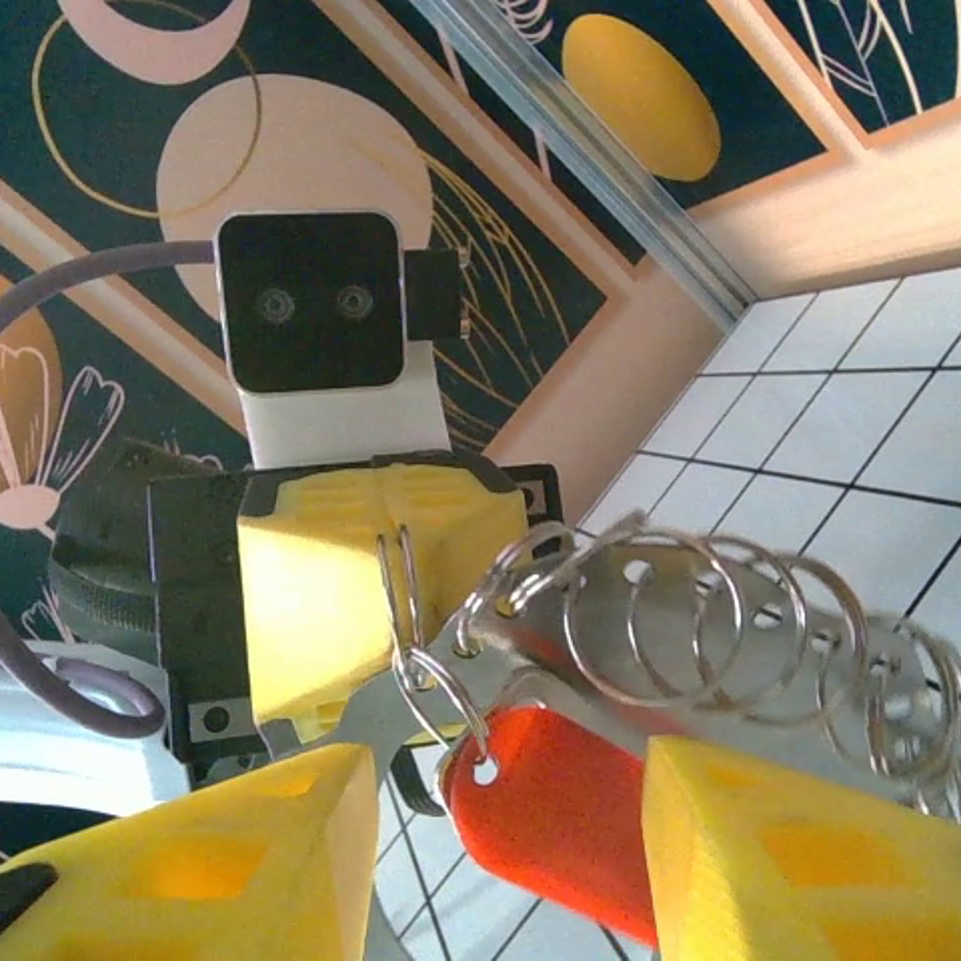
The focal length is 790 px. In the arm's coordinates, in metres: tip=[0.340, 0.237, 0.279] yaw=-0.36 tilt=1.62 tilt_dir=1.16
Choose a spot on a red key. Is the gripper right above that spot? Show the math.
Red key: at (579, 859)
Going straight down, the gripper lands: below the image
Error right in the image ~ -0.013 m
Error up in the image ~ 0.014 m
Image right, in the arm's axes = (cos(yaw), sin(yaw)) = (cos(-0.36), sin(-0.36)) = (0.936, -0.352)
Image up, in the arm's axes = (-sin(yaw), cos(yaw)) = (0.352, 0.936)
Move = error right * image right + error up * image up = -0.013 * (0.936, -0.352) + 0.014 * (0.352, 0.936) = (-0.007, 0.018) m
Goal = tip + move = (0.340, 0.237) + (-0.007, 0.018) = (0.333, 0.255) m
Distance to move = sqrt((-0.007)**2 + 0.018**2) = 0.019 m
Lined up (within 0.02 m)? 0.019 < 0.02, so yes
